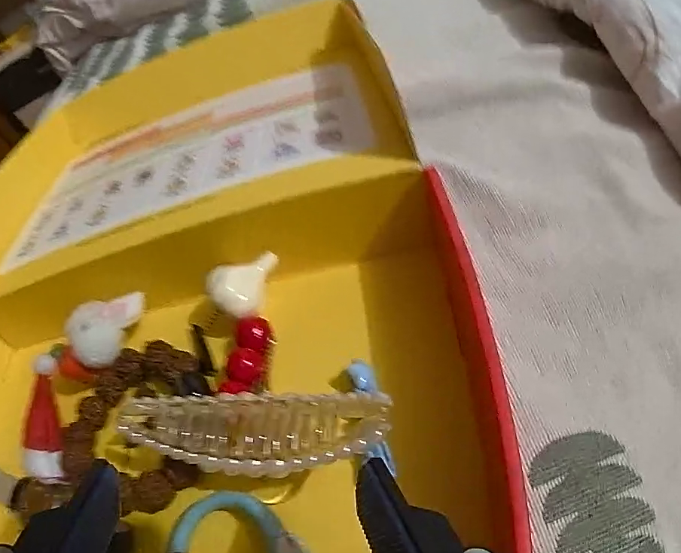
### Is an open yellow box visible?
yep

